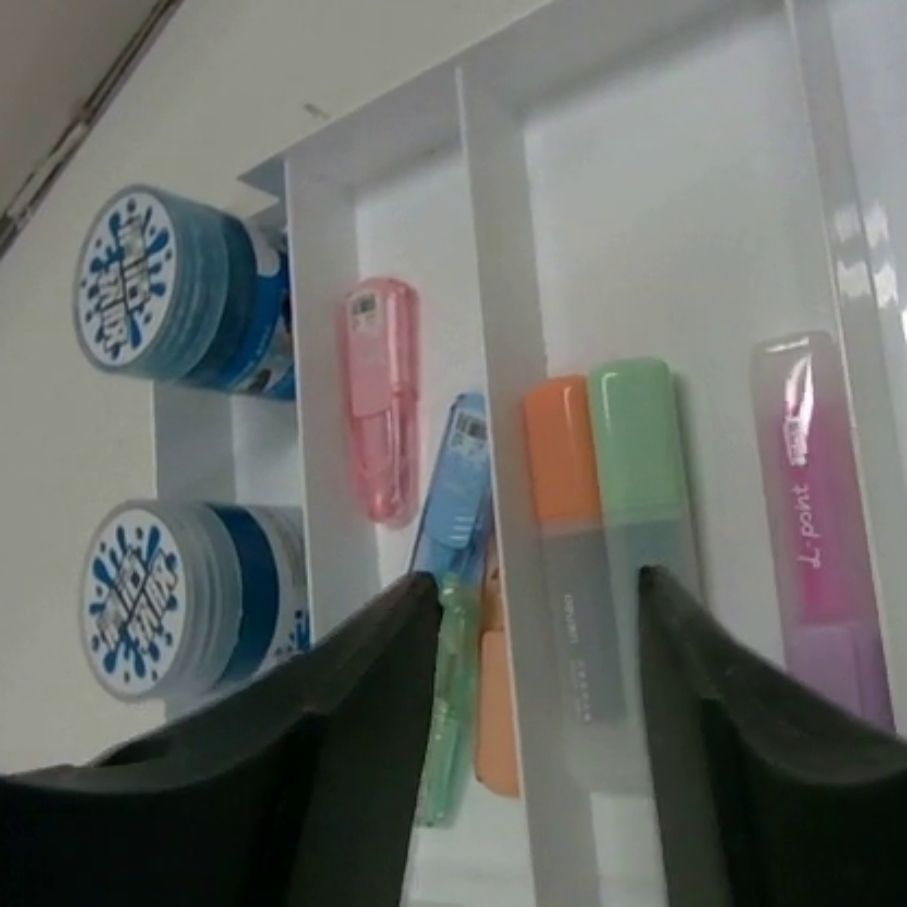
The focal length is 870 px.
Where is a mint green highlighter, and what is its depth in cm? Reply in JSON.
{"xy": [635, 461], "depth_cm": 23.6}
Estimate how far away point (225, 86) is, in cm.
38.4
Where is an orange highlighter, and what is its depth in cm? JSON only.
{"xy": [561, 496], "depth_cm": 24.7}
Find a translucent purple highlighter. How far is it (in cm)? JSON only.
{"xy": [809, 496], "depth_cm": 21.6}
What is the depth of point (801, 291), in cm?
23.1
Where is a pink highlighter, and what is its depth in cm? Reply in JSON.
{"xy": [380, 395], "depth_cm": 29.7}
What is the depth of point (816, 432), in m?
0.215
